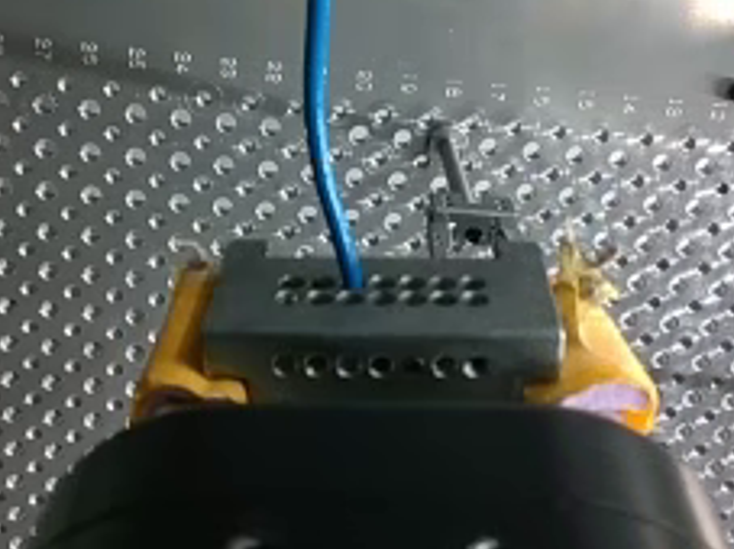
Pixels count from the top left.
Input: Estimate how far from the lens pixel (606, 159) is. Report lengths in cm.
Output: 44.2
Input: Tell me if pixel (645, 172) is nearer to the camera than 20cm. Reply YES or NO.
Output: NO
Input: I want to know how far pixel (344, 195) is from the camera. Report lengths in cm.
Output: 44.9
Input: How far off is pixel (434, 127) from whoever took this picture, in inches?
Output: 17.1
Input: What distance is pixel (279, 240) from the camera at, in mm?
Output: 459
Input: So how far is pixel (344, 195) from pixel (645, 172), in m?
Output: 0.139
